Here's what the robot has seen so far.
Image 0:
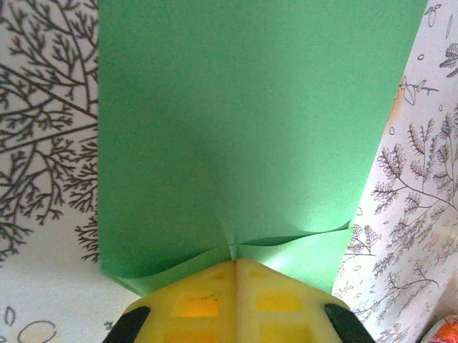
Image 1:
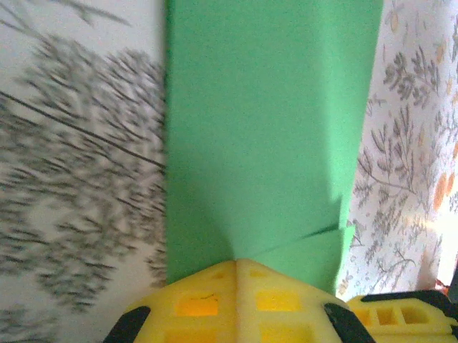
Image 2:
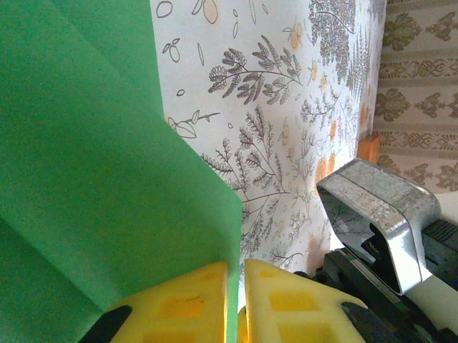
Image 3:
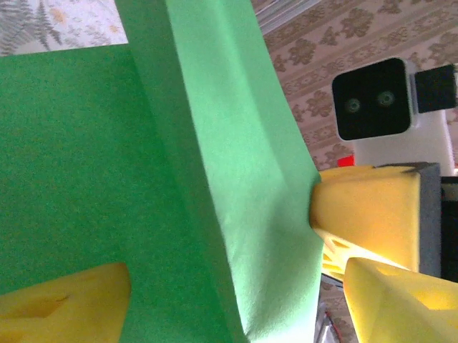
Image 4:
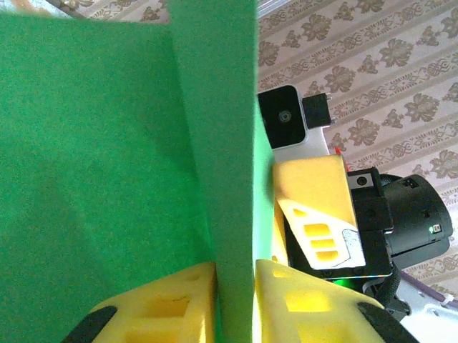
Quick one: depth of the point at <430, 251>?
Approx. 0.232 m

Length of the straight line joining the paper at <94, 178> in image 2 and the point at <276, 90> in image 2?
Approx. 0.132 m

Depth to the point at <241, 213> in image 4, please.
Approx. 0.071 m

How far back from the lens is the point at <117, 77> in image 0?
Approx. 0.057 m

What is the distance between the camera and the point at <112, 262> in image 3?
Approx. 0.091 m

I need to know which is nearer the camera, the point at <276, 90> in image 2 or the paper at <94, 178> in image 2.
The paper at <94, 178> in image 2

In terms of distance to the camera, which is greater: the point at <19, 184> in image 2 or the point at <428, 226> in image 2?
The point at <428, 226> in image 2

